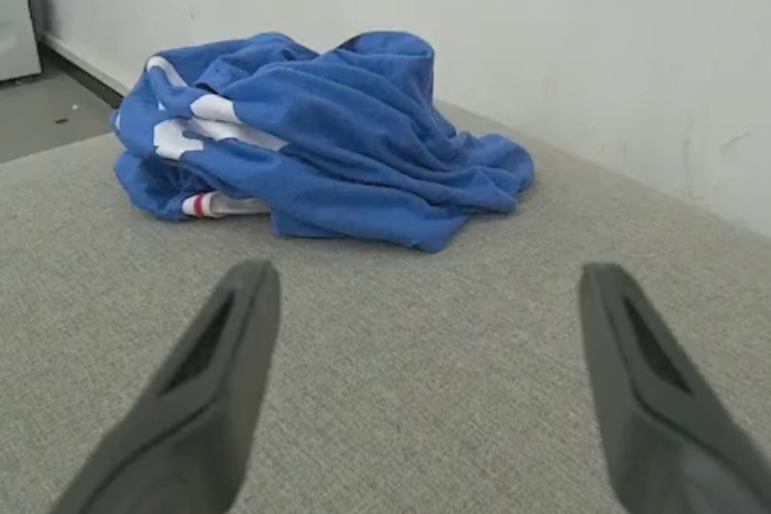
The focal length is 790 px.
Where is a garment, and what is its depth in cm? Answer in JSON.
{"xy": [290, 133], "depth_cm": 38.7}
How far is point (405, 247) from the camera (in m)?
0.395
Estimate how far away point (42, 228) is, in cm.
41.9
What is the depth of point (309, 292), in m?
0.359
